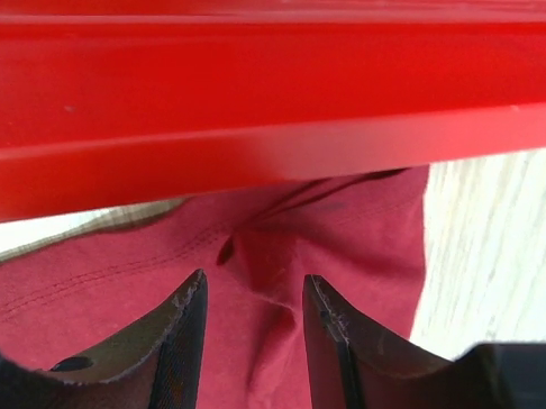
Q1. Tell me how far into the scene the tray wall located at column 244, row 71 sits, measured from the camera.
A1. 4 inches

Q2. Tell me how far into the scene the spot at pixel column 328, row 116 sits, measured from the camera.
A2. 4 inches

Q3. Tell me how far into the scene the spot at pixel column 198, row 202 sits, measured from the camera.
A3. 7 inches

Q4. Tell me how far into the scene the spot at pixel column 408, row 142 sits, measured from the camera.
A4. 4 inches

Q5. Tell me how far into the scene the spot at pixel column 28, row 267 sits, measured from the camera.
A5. 6 inches

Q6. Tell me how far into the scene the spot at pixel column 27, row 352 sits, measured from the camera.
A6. 7 inches

